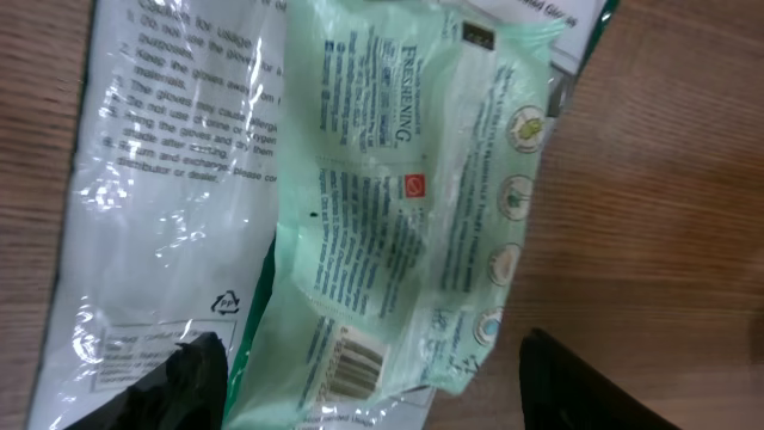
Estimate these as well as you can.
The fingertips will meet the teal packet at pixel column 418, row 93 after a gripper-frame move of 0.9 cm right, 5.8 cm up and 2.0 cm forward.
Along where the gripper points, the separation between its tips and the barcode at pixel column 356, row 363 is 0.5 cm.
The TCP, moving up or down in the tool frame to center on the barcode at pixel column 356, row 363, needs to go 0.9 cm down.
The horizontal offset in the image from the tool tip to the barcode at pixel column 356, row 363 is 0.6 cm left.
